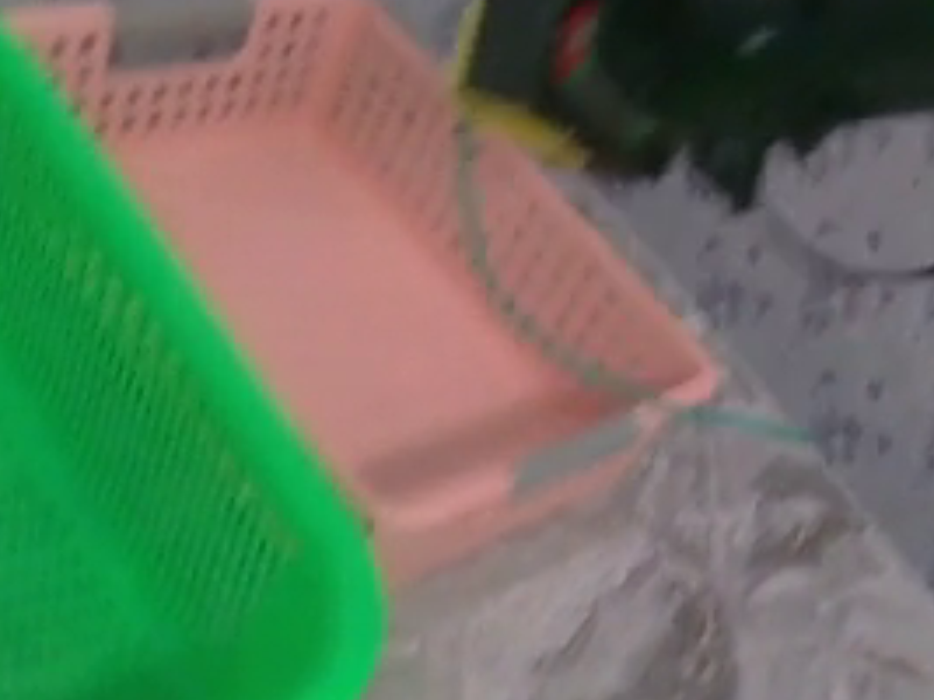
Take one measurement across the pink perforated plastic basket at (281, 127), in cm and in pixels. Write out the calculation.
Real size ≈ 29.2 cm
Opposite edges: (234, 6), (574, 503)
Apparent size = √((574 − 234)² + (503 − 6)²) = 602 px
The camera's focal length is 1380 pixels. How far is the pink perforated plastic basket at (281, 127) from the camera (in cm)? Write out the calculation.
Distance from the camera = focal length × real size / apparent size = 1380 × 29.2 / 602 = 66.9 cm
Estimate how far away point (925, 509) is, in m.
0.799
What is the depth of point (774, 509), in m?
0.718
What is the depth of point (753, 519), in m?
0.707
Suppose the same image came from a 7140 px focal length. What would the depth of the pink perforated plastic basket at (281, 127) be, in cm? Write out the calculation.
Distance from the camera = focal length × real size / apparent size = 7140 × 29.2 / 602 = 346.3 cm
